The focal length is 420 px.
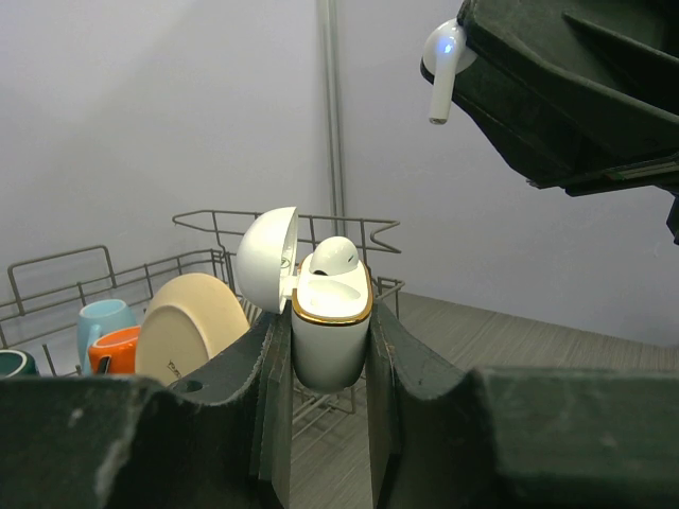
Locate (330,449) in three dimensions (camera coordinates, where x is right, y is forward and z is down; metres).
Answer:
(-0.012, 0.479, 0.222)

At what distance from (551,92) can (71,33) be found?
2.297 feet

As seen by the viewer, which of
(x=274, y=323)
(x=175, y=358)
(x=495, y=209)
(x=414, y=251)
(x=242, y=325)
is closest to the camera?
(x=274, y=323)

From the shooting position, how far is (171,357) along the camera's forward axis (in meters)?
0.41

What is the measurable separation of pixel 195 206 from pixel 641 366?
30.48 inches

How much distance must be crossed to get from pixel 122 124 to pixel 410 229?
59.5cm

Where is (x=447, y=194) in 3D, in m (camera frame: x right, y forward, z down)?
(0.221, 0.863, -0.129)

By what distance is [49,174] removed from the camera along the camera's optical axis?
1.946ft

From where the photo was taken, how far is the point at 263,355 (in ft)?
0.30

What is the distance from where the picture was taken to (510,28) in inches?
4.71

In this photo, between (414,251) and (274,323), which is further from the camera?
(414,251)

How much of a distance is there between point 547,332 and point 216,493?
77.5 centimetres

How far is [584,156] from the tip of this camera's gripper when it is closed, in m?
0.11

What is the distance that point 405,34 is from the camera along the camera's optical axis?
841 millimetres

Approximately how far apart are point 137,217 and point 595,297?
80.5cm

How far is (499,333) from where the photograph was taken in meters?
0.73

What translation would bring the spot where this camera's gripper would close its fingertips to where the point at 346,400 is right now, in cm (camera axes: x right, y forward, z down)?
(1.1, 41.8, 17.8)

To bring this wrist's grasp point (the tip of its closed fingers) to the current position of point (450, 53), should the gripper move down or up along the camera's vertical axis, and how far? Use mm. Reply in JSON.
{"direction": "up", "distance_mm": 79}

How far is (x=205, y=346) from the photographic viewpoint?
1.212ft

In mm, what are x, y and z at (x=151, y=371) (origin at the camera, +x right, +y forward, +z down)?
(-195, 426, 118)

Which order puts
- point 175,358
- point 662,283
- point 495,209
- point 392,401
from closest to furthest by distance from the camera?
point 392,401, point 175,358, point 662,283, point 495,209

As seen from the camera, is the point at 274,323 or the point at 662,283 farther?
the point at 662,283

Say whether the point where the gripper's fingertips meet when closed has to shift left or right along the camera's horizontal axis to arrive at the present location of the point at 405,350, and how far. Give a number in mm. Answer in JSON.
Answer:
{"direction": "right", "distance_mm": 18}

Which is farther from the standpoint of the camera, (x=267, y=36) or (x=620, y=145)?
(x=267, y=36)

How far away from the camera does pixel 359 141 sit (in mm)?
972

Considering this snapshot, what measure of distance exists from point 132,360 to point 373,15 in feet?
2.65

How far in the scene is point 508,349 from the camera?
2.216 ft
